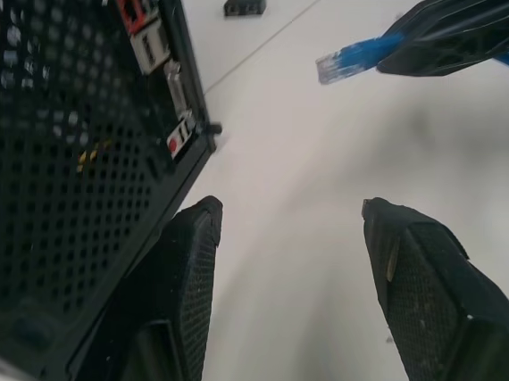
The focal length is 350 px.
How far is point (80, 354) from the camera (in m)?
0.166
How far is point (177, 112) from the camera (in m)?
0.228
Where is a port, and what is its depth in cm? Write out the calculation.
Position in the image: (149, 44)
Endpoints: (144, 28), (158, 65)
Apparent size = √((158 − 144)² + (65 − 28)²) = 40 px
Actual size ≈ 2.1 cm
Depth = focal length × actual size ÷ apparent size = 350 × 2.1 ÷ 40 = 18.4 cm
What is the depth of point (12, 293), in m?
0.127
